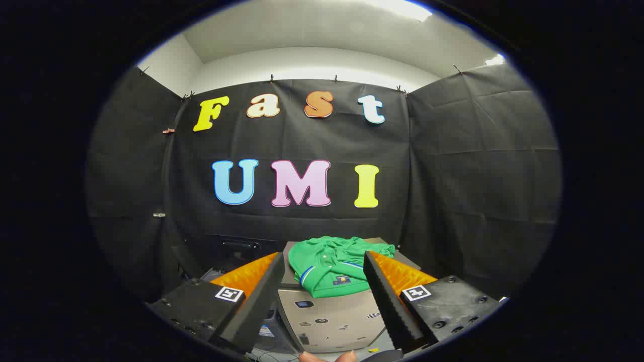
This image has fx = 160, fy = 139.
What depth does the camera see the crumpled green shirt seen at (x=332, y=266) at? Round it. 36 centimeters
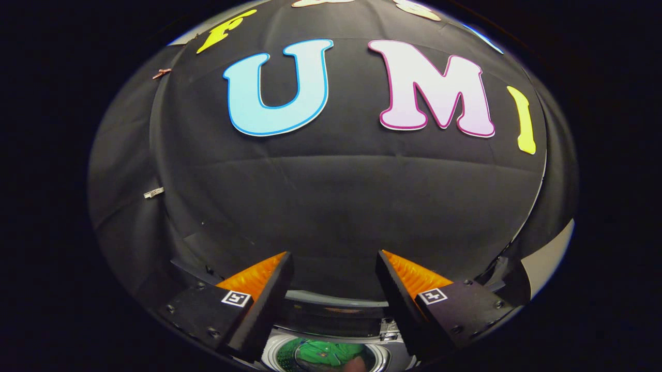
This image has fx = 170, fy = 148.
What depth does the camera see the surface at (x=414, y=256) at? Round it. 49 centimeters
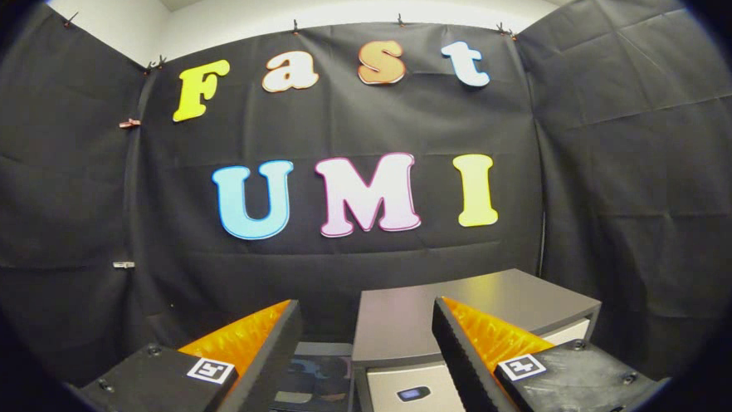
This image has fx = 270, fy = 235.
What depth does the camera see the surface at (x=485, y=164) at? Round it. 95 centimeters
